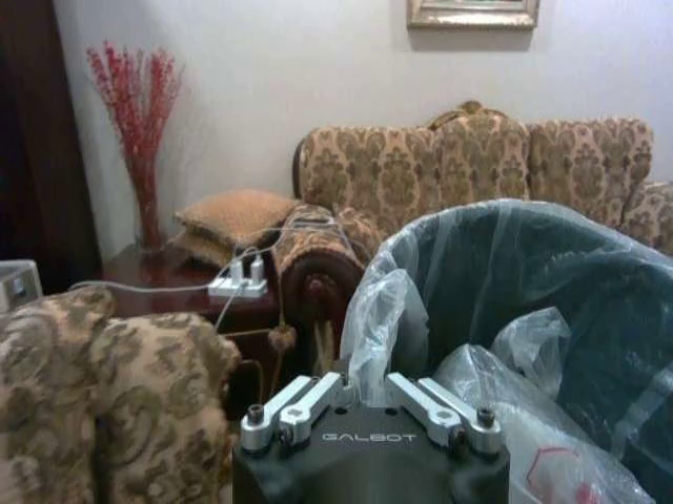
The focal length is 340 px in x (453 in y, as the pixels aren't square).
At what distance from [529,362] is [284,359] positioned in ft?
3.870

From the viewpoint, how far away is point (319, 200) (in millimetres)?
1770

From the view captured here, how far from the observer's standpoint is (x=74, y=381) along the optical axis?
0.575 m

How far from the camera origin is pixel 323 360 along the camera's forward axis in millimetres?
1307

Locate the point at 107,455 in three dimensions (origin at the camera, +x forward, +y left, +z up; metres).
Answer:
(0.616, 0.422, -0.272)

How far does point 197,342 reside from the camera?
73.2 centimetres

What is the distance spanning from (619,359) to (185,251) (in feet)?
5.710

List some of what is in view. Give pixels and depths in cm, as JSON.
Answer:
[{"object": "grey-white liner", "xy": [391, 300], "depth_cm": 20.9}]

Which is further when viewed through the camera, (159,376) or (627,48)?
(627,48)

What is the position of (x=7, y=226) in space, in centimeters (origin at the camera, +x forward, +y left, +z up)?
(151.1, 147.3, 9.7)

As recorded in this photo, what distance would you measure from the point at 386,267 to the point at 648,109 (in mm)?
3008

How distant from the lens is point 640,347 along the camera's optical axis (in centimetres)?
22.6

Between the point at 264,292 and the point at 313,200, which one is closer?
the point at 264,292

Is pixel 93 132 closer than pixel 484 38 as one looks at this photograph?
Yes

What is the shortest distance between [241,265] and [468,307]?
3.844 feet

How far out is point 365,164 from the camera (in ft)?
5.861

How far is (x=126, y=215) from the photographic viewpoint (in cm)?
198.3

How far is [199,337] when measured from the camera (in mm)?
743
